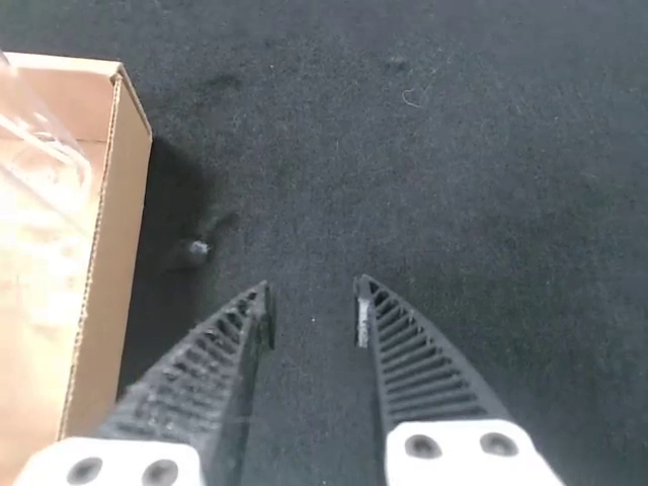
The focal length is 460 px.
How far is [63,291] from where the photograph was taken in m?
0.188

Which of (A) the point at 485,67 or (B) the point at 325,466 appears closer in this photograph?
(B) the point at 325,466

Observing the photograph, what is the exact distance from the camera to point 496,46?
0.778ft

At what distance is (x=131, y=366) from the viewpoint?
18.1cm

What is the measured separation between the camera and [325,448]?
178mm

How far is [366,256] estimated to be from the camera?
201 mm

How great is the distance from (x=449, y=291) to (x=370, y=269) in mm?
35

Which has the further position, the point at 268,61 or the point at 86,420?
the point at 268,61

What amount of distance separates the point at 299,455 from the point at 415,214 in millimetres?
112

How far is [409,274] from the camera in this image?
200 mm

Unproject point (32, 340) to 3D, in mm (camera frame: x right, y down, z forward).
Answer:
(-112, 41, 182)

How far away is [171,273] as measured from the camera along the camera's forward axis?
0.635 ft

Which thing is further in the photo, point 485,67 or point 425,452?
point 485,67

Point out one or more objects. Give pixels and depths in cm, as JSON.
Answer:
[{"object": "box wall", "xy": [101, 253], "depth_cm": 15.2}]

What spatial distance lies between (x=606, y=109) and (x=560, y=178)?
4.9cm

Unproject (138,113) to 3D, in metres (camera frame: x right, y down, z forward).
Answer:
(-0.072, -0.050, 0.186)

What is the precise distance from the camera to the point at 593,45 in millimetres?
240
